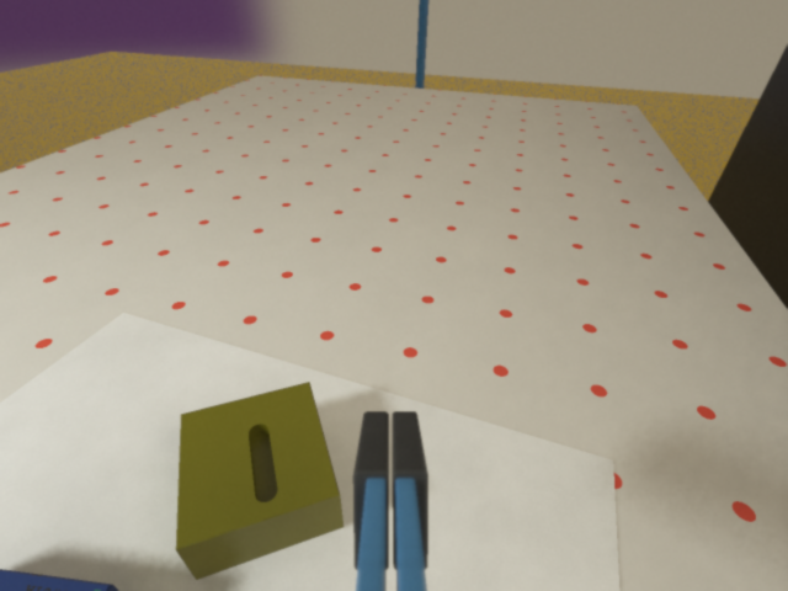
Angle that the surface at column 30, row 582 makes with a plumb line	90 degrees
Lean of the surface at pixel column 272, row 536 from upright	0 degrees
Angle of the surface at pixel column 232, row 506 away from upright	90 degrees
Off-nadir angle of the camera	52 degrees
